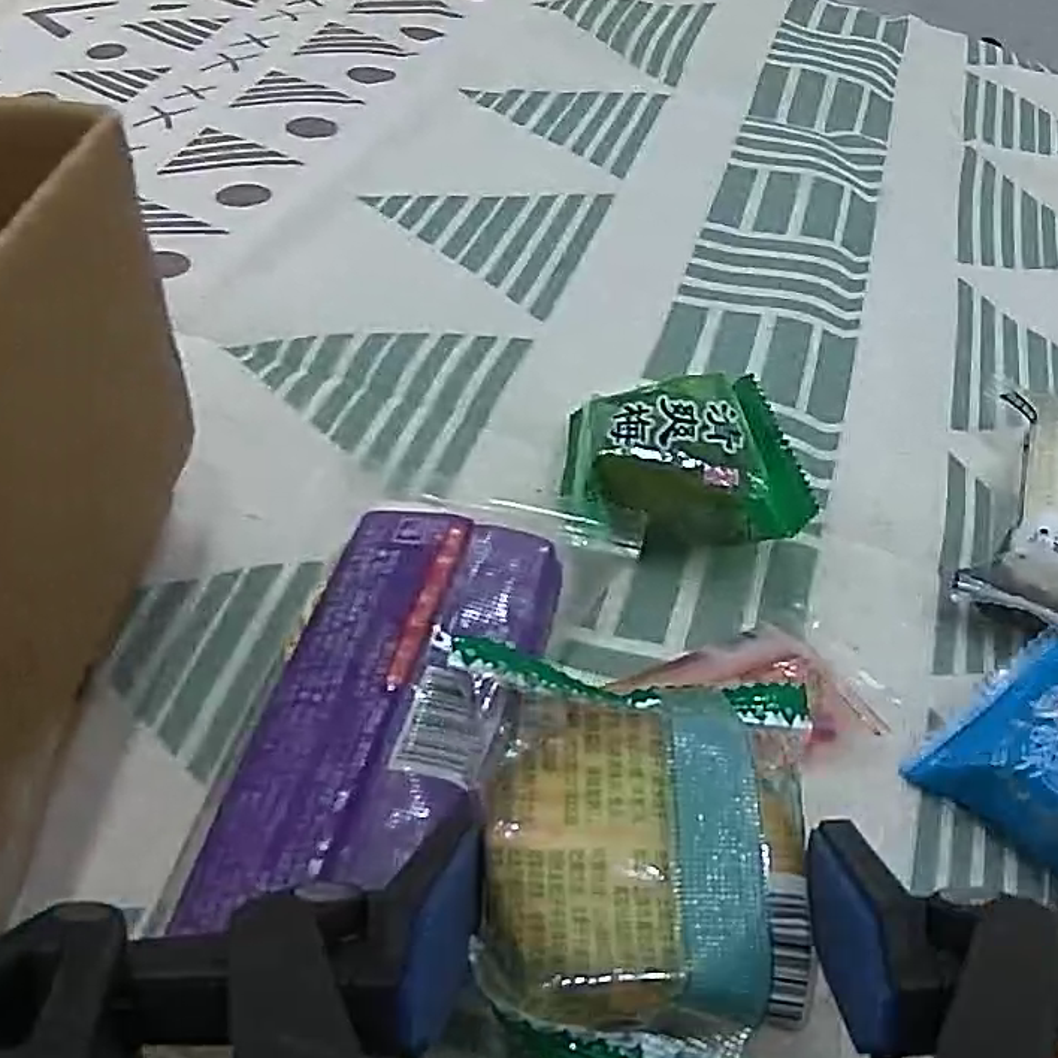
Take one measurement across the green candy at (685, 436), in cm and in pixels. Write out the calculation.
True span ≈ 3.7 cm
Opposite edges: (682, 376), (692, 547)
Span in the image = √((692 - 682)² + (547 - 376)²) = 171 px
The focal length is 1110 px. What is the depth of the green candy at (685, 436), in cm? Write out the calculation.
Distance from the camera = focal length × true span / span in the image = 1110 × 3.7 / 171 = 24.0 cm
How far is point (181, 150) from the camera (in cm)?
31.7
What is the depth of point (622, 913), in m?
0.132
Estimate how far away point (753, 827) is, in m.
0.141
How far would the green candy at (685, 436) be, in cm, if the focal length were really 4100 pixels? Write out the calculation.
Distance from the camera = focal length × true span / span in the image = 4100 × 3.7 / 171 = 88.7 cm
